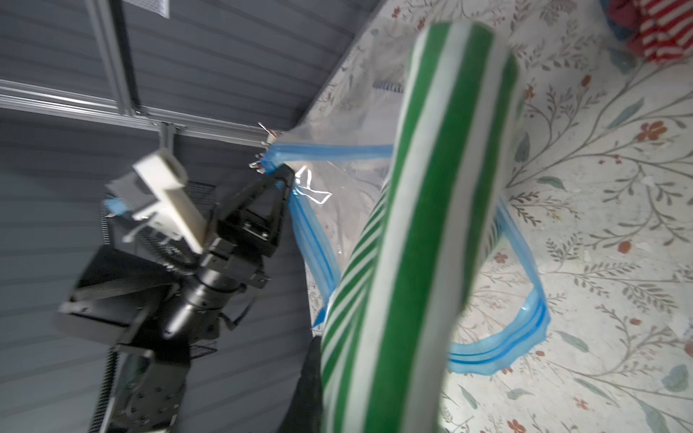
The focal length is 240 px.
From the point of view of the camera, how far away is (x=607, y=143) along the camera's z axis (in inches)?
8.88

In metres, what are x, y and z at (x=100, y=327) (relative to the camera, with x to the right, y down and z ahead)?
(-0.201, 0.092, 0.207)

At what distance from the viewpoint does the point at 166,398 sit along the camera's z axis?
23.6 cm

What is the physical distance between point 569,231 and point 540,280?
57 millimetres

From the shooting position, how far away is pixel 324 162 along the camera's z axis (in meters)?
0.229

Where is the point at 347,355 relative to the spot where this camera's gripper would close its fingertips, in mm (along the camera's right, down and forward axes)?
(3, -13, -27)

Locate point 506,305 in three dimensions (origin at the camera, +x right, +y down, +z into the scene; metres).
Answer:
(0.209, 0.105, 0.296)

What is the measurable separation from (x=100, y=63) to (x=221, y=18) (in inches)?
11.46

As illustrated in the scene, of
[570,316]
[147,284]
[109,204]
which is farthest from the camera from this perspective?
[570,316]

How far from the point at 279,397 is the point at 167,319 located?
0.582 m

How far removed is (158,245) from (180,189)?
0.052 meters

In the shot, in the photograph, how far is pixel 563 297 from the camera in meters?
0.252

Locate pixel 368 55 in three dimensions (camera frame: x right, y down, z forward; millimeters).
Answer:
(66, -303, 501)

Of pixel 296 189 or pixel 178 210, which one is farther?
pixel 296 189

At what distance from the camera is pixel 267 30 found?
1.704ft

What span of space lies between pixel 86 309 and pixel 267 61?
575mm

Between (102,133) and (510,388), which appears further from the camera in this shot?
(102,133)

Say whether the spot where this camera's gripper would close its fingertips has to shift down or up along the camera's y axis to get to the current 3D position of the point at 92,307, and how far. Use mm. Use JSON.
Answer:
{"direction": "down", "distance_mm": 23}

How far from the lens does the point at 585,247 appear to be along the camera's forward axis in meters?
0.238

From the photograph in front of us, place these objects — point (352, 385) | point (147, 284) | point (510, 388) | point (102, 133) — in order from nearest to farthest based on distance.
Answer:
point (352, 385) < point (147, 284) < point (510, 388) < point (102, 133)

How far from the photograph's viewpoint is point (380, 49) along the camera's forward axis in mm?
474

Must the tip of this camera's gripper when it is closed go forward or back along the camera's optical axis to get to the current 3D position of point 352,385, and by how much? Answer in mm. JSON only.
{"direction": "back", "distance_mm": 32}

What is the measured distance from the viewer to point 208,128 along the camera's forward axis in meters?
0.749

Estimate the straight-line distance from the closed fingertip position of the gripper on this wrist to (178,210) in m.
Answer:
0.181

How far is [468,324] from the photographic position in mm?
334

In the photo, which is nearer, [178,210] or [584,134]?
[178,210]

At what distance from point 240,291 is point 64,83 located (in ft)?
2.307
